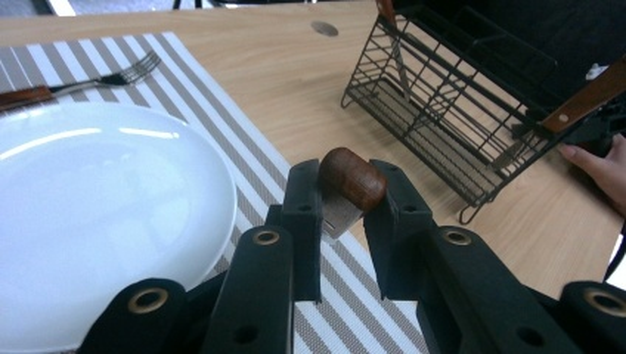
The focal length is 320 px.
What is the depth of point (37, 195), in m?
0.231
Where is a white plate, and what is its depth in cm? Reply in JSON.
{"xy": [118, 196], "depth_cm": 24.8}
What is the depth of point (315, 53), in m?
0.480
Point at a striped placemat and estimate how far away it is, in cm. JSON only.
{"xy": [355, 323], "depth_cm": 24.1}
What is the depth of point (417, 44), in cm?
30.3
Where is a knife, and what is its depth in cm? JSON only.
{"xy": [607, 86], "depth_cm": 19.8}
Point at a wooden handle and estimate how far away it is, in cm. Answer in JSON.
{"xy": [359, 182], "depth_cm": 8.7}
